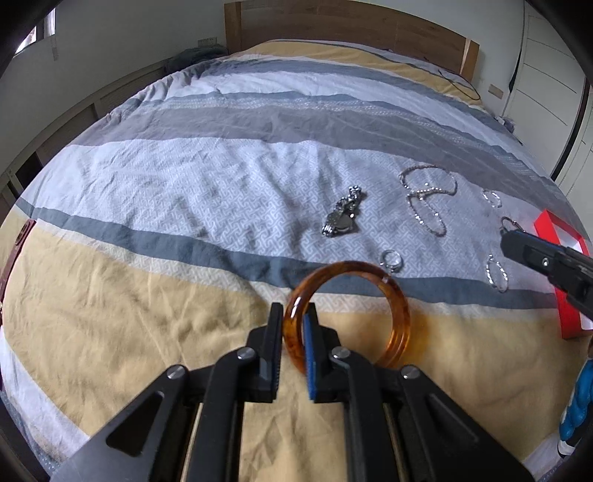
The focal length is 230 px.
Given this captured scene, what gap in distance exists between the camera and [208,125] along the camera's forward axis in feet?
1.04

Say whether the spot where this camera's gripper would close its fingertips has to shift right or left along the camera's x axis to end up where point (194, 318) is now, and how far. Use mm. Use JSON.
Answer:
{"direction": "left", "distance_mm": 67}

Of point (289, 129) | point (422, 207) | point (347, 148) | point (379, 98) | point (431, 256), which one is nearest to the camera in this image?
point (431, 256)

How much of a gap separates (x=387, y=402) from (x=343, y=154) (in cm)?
26.0

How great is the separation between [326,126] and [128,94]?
1.41m

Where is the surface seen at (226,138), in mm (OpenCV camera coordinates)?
(-95, -158, 286)

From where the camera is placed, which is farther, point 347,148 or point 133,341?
point 347,148

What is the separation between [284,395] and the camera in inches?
4.45

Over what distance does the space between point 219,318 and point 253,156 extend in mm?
193

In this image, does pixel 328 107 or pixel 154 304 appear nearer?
pixel 154 304

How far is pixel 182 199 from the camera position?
0.21 metres

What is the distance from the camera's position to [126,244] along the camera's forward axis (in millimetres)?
172

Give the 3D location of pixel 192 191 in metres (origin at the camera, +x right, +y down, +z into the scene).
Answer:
(-0.105, -0.060, 0.214)

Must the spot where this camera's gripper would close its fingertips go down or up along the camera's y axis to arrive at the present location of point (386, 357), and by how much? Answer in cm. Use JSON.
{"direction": "down", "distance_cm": 2.9}

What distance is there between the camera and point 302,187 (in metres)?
0.22

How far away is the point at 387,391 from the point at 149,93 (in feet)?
2.81

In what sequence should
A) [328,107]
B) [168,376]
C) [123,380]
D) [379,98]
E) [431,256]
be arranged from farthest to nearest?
[379,98], [328,107], [431,256], [123,380], [168,376]

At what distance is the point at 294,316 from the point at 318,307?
44 millimetres

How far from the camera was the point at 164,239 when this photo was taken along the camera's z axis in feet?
0.58

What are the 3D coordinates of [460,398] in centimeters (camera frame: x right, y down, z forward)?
(11.9, 10.6, 10.2)

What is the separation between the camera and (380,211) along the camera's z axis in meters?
0.20

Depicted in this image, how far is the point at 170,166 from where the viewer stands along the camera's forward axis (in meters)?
0.24

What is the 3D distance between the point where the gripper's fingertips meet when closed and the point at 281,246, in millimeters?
61

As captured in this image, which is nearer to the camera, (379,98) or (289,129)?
(289,129)

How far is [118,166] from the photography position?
0.814 feet

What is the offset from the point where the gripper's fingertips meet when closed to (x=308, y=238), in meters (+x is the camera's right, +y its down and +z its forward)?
(0.012, -0.043, 0.052)

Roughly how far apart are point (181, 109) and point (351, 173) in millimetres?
405
